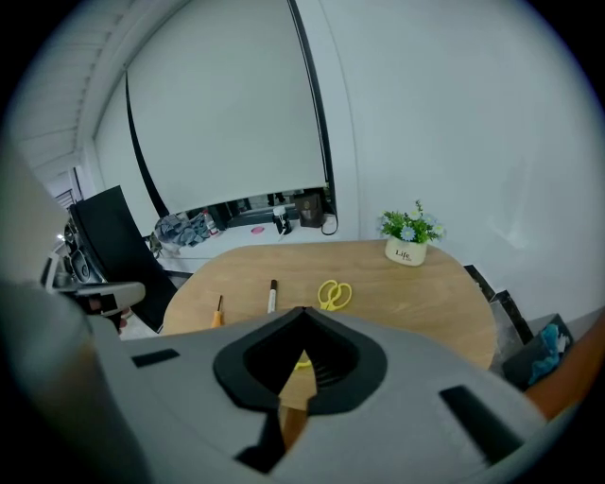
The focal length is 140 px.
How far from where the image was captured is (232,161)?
75.2 cm

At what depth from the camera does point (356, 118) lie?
1.373 feet

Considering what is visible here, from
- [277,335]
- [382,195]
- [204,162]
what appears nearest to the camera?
[277,335]

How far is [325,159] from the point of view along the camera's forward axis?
633 mm

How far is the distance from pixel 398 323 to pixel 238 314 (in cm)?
38.6

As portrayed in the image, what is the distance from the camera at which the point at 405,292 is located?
0.300m

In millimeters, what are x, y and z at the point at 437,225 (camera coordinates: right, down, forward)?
(321, -29, 270)

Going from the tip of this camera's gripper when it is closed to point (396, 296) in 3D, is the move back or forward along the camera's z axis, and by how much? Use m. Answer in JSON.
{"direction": "forward", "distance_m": 0.192}

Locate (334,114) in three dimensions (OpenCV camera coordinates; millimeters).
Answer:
(112, -455, 428)

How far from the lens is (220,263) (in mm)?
572

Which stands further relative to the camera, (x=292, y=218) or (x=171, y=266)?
(x=171, y=266)

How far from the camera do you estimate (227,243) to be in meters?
0.905

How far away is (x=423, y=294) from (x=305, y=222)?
690 mm

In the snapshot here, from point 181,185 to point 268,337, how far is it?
1.468 meters

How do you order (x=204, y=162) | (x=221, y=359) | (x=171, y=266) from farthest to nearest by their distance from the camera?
(x=171, y=266), (x=204, y=162), (x=221, y=359)

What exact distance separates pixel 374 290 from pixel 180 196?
1.574 m

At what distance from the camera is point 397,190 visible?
51.6cm

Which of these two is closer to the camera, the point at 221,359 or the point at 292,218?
the point at 221,359

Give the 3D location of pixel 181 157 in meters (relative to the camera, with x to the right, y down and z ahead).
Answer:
(-0.951, -0.625, 0.824)

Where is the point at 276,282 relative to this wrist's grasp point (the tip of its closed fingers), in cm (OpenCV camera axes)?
(-7.5, 8.1, 30.6)

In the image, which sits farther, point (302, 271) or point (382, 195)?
point (382, 195)

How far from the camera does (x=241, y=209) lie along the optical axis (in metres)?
1.344

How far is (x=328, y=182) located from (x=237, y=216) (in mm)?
878

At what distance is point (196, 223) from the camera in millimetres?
1059

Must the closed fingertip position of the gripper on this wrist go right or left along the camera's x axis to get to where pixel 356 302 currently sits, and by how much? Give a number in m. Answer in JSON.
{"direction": "right", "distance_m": 0.134}

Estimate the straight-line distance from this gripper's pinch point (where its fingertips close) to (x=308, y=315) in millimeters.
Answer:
16

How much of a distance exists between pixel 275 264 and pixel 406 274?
41.9 centimetres
